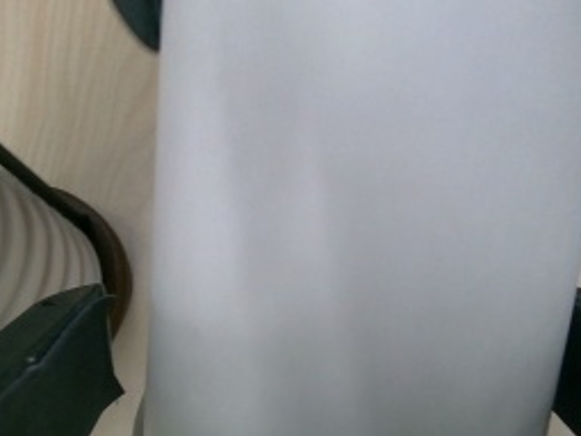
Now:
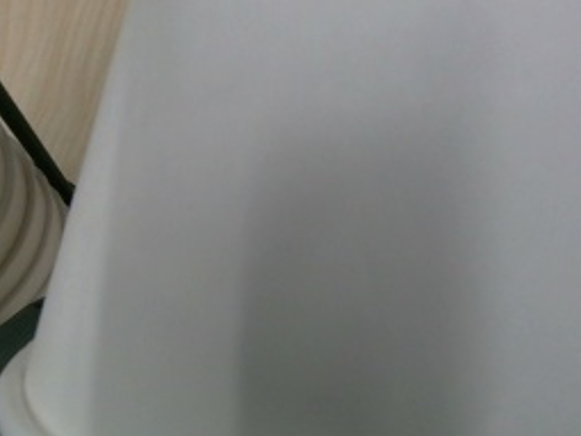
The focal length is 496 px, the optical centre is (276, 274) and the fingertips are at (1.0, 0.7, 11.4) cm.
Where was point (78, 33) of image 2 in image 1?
[54, 33]
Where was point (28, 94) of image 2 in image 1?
[16, 104]
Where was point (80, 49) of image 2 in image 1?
[58, 48]
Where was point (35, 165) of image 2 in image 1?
[30, 191]
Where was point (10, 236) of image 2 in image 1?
[17, 269]
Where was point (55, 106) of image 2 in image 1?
[43, 114]
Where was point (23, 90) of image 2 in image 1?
[11, 100]
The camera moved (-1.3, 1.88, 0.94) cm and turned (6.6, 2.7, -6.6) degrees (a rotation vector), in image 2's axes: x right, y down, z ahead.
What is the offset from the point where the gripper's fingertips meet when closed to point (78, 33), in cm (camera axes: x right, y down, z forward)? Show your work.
Same point in image 1: (54, 33)
Lens distortion: small
With the camera's turn undone = (54, 33) rotated by (-6.6, -2.7, 6.6) degrees = (63, 72)
Shift in y = 72 - 33 = 39 px
Pixels from centre = 72 - 274 = -202 px
Depth = (focal length × move down - pixels from centre × move ahead) / shift = (496 × 1.88 - (-202) × 0.94) / 39 = (932.48 - (-189.88)) / 39 = 1122.36 / 39 = 28.8 cm
Right of the camera ≈ -11.5 cm
Down from the camera ≈ -14.1 cm
Offset = (right, down, depth) - fingertips = (-11.5, -14.1, 28.8) - (1.0, 0.7, 11.4) = (-12.5, -14.8, 17.4) cm
Between the fingers? no
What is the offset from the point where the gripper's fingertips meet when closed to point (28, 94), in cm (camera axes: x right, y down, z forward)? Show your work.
Same point in image 1: (16, 104)
Lens distortion: small
With the camera's turn undone = (16, 104) rotated by (-6.6, -2.7, 6.6) degrees = (13, 133)
Shift in y = 133 - 94 = 39 px
Pixels from centre = 133 - 274 = -141 px
Depth = (focal length × move down - pixels from centre × move ahead) / shift = (496 × 1.88 - (-141) × 0.94) / 39 = (932.48 - (-132.54)) / 39 = 1065.02 / 39 = 27.3 cm
Right of the camera = (x - centre x) × depth / focal length = (28 - 276) × 27.3 / 496 = -13.7 cm
Down from the camera = (y - centre y) × depth / focal length = (94 - 274) × 27.3 / 496 = -9.9 cm
Offset = (right, down, depth) - fingertips = (-13.7, -9.9, 27.3) - (1.0, 0.7, 11.4) = (-14.7, -10.6, 15.9) cm
Between the fingers? no
